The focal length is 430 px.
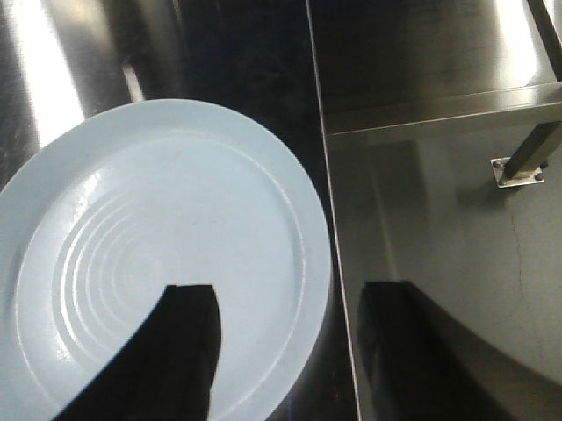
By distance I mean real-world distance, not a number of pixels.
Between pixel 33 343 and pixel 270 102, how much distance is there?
17.7 centimetres

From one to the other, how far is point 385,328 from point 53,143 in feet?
0.713

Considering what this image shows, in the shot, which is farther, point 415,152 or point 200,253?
point 415,152

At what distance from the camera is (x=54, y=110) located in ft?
0.916

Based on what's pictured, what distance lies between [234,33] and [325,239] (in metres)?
0.156

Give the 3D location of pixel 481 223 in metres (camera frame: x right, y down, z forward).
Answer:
(0.471, 0.061, 1.024)

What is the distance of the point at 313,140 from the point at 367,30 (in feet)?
2.089

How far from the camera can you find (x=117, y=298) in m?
0.222

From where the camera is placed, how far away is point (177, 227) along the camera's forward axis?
232 millimetres

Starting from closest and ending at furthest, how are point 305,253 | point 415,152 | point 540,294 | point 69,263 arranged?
1. point 305,253
2. point 69,263
3. point 540,294
4. point 415,152

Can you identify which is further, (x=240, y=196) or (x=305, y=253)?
(x=240, y=196)

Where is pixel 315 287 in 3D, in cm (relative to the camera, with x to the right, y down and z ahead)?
(1.7, 4.2, 20.1)

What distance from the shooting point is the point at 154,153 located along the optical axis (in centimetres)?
24.9

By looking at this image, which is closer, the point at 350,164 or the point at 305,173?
the point at 305,173

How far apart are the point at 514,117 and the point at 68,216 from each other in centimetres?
66.6

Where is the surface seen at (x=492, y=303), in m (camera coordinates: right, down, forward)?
(0.456, 0.230, 0.946)

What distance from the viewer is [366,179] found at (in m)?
1.126

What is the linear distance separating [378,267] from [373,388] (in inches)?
37.86

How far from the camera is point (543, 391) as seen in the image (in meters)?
0.069

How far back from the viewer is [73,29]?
307 millimetres

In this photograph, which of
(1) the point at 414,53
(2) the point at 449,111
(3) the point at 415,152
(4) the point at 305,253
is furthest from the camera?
(3) the point at 415,152

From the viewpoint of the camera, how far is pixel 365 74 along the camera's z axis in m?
0.756

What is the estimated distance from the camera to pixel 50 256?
23.5 centimetres
